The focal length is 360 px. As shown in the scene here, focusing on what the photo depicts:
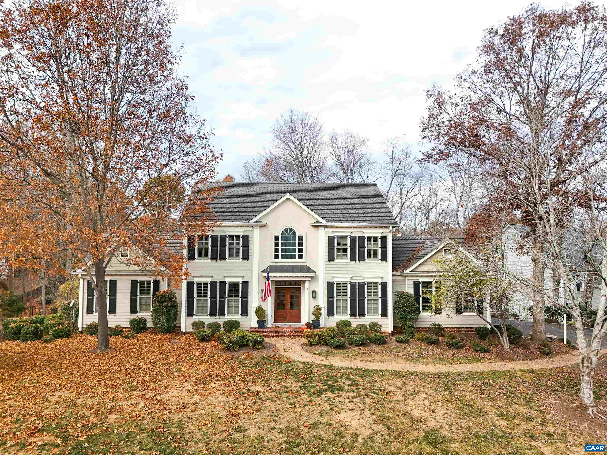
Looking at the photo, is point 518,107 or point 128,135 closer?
point 128,135

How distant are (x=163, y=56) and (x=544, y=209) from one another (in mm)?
14912

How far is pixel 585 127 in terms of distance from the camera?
13969 millimetres

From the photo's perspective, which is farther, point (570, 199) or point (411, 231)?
point (411, 231)

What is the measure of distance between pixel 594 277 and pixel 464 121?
34.3 feet

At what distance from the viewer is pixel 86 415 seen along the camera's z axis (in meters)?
8.16

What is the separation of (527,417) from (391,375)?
13.1 ft

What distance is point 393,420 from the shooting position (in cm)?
825

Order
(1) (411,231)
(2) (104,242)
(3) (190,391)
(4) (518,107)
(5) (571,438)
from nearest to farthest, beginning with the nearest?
1. (5) (571,438)
2. (3) (190,391)
3. (2) (104,242)
4. (4) (518,107)
5. (1) (411,231)

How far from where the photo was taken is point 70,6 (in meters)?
12.4

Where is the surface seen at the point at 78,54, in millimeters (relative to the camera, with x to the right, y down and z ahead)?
(-8113, -6242, 12891)

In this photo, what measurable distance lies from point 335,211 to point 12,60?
14.7 meters

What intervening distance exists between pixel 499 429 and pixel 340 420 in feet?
11.5

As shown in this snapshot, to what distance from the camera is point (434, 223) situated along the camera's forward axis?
1357 inches

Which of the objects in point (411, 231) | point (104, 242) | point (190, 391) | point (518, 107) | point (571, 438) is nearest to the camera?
point (571, 438)

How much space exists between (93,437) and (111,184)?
8957mm

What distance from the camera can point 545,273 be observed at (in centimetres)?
1675

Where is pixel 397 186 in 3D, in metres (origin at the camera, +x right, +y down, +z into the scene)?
(9.16, -4.03, 34.84)

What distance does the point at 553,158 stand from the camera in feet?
36.0

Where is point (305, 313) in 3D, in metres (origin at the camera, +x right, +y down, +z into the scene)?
(0.10, 4.50, 18.72)

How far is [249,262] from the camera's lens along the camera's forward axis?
18.9m

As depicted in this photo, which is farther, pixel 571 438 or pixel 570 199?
pixel 570 199

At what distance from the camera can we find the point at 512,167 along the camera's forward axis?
37.8ft
